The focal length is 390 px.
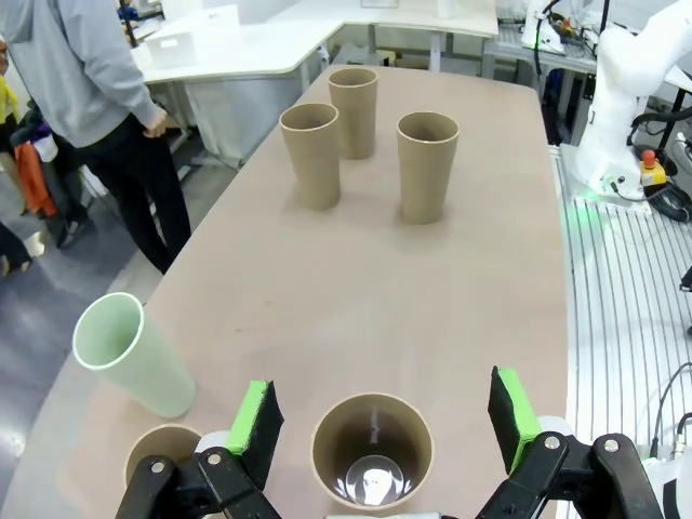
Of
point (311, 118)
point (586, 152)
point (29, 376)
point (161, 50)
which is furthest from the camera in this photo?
point (29, 376)

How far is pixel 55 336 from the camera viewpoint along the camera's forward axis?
1.555m

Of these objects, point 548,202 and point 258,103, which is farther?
point 258,103

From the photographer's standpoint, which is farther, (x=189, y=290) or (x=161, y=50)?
(x=161, y=50)

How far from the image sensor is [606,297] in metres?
0.648

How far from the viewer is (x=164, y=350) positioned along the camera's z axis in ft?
1.223

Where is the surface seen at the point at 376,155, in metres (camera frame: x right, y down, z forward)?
(0.056, -0.220, 0.744)

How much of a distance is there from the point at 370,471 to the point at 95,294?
1891 millimetres

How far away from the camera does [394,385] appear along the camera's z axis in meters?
0.439

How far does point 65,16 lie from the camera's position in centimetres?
61.0

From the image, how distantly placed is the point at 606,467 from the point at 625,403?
0.626 m

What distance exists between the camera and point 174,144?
250.4 centimetres

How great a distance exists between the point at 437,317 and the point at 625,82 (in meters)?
0.650

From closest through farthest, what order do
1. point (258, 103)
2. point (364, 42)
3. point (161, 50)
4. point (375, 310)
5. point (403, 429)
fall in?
1. point (403, 429)
2. point (375, 310)
3. point (161, 50)
4. point (258, 103)
5. point (364, 42)

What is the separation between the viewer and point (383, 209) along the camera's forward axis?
0.638m

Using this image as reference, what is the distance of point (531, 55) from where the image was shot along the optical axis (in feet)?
5.269

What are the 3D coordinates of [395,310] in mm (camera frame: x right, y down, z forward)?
(61, 56, 506)

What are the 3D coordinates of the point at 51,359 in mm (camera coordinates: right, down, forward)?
(-1425, 441, 1469)

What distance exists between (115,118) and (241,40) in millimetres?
707

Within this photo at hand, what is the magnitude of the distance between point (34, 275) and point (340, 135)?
2.251 meters

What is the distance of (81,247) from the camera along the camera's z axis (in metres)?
1.980

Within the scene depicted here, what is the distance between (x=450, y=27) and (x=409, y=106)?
1.124m

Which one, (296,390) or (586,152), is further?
(586,152)
